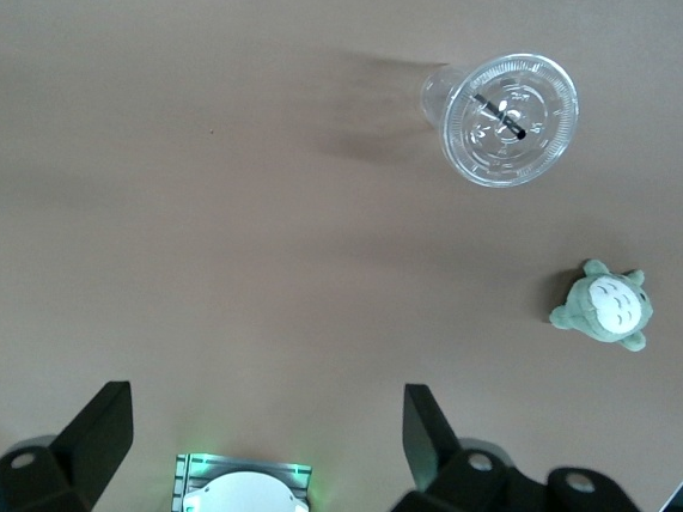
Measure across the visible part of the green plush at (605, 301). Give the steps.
Real span ≈ 7.6 cm
Opposite edges: (595, 338), (614, 274)
Span in pixels = sqrt((614 - 595)^2 + (338 - 274)^2) = 67 px
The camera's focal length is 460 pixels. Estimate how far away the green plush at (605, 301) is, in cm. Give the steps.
Depth = focal length * real span / span in pixels = 460 * 7.6 / 67 = 52.2 cm
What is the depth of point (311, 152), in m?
0.486
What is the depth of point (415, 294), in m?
0.562
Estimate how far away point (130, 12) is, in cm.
42.7
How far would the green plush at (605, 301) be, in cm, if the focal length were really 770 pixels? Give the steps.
Depth = focal length * real span / span in pixels = 770 * 7.6 / 67 = 87.3 cm
